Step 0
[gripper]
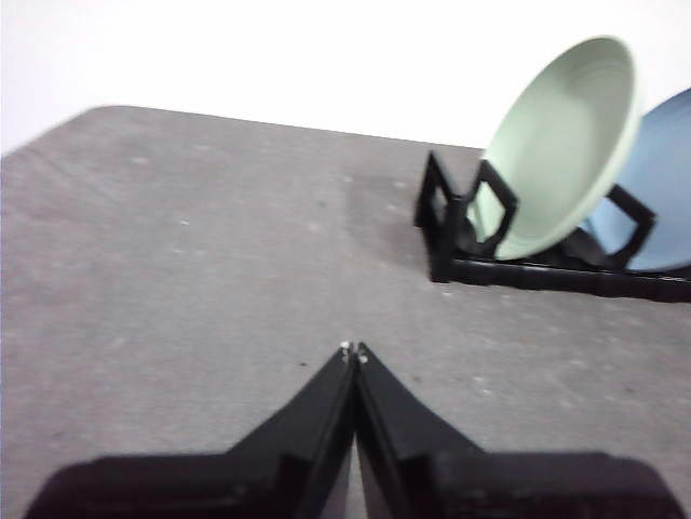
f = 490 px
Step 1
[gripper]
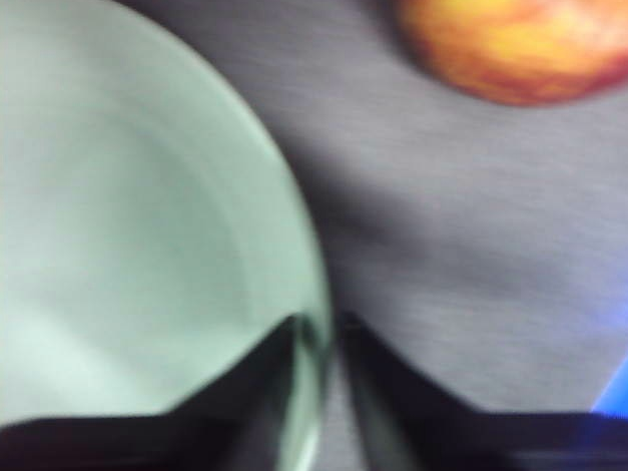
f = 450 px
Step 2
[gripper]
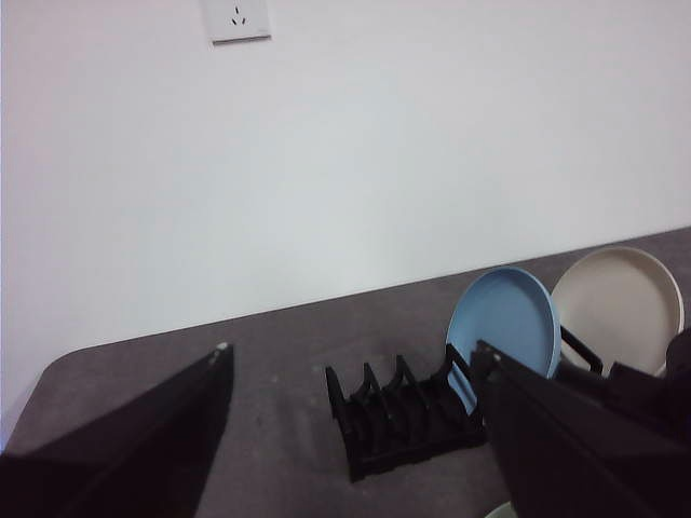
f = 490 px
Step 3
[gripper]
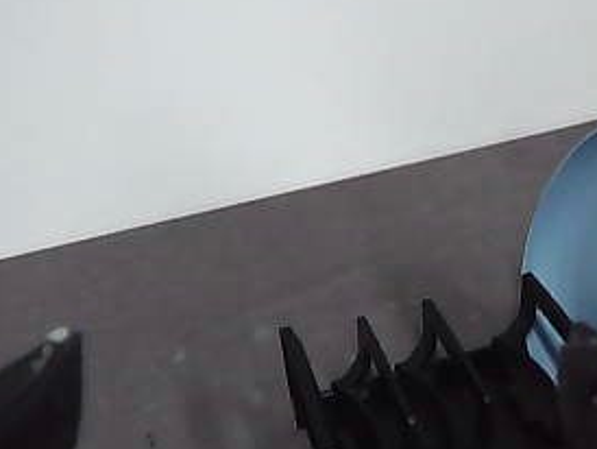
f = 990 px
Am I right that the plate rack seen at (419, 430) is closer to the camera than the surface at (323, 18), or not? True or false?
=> True
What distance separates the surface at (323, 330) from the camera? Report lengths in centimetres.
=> ~76.1 centimeters
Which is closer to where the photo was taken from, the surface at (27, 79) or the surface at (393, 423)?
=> The surface at (393, 423)
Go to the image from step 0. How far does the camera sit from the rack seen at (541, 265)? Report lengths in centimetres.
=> ~42.6 centimeters
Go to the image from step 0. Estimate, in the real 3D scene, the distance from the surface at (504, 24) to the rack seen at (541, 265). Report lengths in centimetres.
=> ~44.3 centimeters
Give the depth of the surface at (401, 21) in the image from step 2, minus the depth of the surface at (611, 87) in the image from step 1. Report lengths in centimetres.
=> 70.1 centimeters
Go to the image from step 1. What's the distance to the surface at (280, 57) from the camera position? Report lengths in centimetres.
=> ~14.8 centimeters
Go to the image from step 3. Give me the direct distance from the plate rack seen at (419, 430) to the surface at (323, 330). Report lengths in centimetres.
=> ~15.4 centimeters
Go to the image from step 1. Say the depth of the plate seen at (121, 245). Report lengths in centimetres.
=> ~15.2 centimeters
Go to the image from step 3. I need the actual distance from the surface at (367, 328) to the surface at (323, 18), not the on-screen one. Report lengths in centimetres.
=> ~34.1 centimeters
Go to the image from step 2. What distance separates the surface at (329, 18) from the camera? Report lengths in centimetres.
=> ~79.0 centimeters
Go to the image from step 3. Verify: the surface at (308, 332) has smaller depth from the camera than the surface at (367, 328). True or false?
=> False
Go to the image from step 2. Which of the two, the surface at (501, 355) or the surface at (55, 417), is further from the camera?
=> The surface at (55, 417)
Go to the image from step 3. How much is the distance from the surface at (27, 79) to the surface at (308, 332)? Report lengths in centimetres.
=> ~32.8 centimeters
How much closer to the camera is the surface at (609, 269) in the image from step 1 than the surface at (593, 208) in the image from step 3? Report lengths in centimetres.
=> 52.2 centimeters
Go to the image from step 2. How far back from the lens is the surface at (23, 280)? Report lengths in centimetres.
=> ~81.0 centimeters
